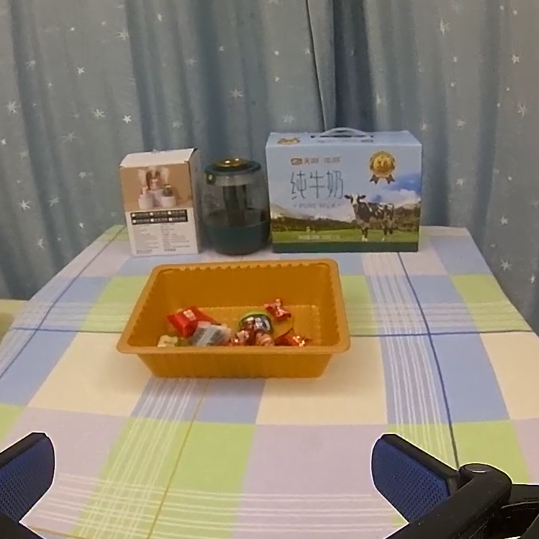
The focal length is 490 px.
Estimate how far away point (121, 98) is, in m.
1.01
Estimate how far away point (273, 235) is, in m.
0.89
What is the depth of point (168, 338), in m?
0.65
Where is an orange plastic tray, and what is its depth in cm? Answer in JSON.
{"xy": [231, 289], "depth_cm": 73.3}
